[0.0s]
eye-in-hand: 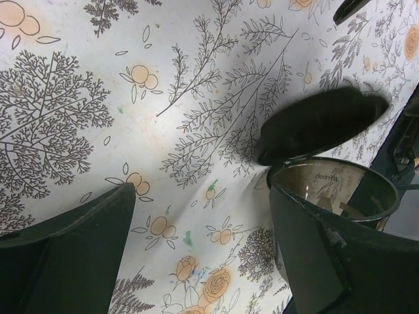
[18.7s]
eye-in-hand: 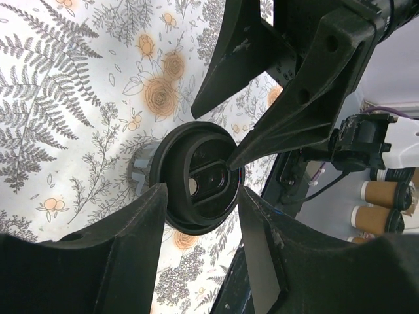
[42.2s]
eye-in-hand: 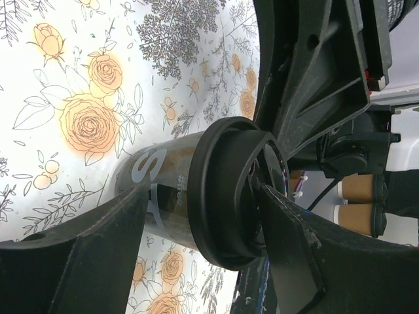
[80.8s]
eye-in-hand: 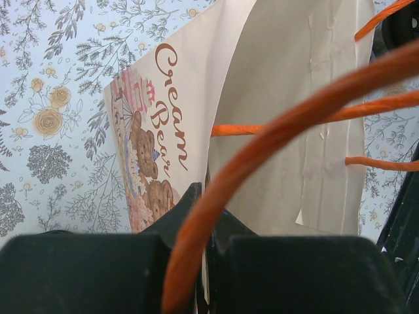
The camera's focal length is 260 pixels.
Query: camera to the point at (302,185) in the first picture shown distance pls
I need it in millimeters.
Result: The point at (302,185) in the first picture shown sits about 221 mm away.
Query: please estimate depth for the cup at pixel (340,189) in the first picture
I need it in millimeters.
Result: It's roughly 216 mm from the lens.
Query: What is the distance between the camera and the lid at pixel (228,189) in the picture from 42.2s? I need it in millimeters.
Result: Around 118 mm.
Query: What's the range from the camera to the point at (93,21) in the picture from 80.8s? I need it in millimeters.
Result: It's 383 mm away.
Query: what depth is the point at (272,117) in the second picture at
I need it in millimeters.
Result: About 166 mm.
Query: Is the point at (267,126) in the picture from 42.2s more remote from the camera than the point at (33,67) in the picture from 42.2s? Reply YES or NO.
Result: YES
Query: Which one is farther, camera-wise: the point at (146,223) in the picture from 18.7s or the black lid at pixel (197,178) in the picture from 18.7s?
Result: The black lid at pixel (197,178) in the picture from 18.7s is farther.
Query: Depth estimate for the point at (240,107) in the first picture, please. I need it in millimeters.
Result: It's about 186 mm away.
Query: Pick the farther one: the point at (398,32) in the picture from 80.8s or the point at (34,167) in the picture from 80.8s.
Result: The point at (34,167) in the picture from 80.8s is the farther one.
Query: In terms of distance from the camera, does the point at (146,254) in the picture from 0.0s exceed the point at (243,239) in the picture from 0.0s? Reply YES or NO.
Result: NO
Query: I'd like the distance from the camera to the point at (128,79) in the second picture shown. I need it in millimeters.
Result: 262 mm, roughly.
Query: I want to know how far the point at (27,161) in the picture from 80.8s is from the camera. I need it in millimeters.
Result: Estimated at 368 mm.
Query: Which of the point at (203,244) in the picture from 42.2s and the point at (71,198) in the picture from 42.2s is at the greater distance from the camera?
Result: The point at (71,198) in the picture from 42.2s sits farther back.
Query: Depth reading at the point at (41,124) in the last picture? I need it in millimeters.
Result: Roughly 372 mm from the viewpoint.
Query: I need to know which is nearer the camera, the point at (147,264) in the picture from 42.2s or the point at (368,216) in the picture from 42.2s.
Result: Closer: the point at (147,264) in the picture from 42.2s
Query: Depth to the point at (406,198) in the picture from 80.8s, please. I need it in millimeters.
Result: Its depth is about 393 mm.
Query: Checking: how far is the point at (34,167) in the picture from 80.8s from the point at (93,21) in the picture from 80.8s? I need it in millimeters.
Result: Best guess: 234 mm.
